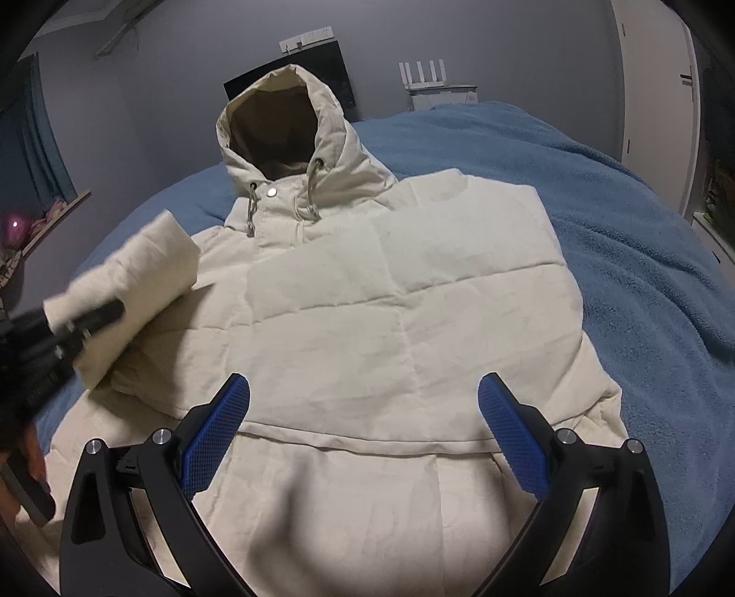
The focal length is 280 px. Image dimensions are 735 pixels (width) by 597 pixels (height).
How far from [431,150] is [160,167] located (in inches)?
88.32

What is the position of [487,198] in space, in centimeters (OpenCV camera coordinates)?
(11.7, -9.7, 24.7)

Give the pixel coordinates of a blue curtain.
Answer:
(33, 146)

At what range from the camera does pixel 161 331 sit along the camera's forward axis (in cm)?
25.4

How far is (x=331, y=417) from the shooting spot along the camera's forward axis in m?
0.158

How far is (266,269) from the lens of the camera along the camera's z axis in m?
0.276

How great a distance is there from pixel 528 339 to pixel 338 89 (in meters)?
1.654

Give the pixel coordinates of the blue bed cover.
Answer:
(643,256)

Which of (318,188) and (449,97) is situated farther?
(449,97)

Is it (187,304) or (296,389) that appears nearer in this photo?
(296,389)

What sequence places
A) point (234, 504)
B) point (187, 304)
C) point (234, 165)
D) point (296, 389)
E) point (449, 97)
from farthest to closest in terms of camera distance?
1. point (449, 97)
2. point (234, 165)
3. point (187, 304)
4. point (296, 389)
5. point (234, 504)

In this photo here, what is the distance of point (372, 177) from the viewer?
32.3cm

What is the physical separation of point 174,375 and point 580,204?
1.553 ft

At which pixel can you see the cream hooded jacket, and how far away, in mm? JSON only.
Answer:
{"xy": [404, 321], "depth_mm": 191}

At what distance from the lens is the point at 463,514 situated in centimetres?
11.2

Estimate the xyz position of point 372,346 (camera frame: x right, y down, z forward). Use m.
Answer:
(0.004, 0.031, 0.187)

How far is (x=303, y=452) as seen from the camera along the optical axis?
0.155 m

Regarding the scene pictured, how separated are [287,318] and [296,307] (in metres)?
0.012

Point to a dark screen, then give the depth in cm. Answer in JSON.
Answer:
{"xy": [340, 68], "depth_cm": 118.1}

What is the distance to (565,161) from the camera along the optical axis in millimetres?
307

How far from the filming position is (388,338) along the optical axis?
0.613 ft
